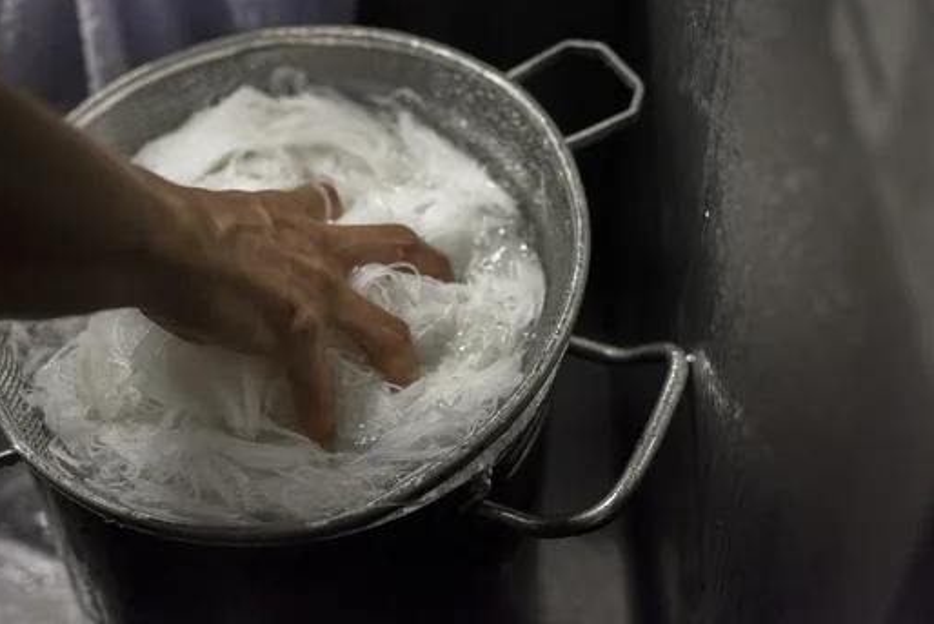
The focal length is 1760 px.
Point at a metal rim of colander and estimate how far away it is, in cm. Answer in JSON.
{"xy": [415, 479], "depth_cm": 92.9}
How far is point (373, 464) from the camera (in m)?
0.997
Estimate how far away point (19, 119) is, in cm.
75.4
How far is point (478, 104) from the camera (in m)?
1.185
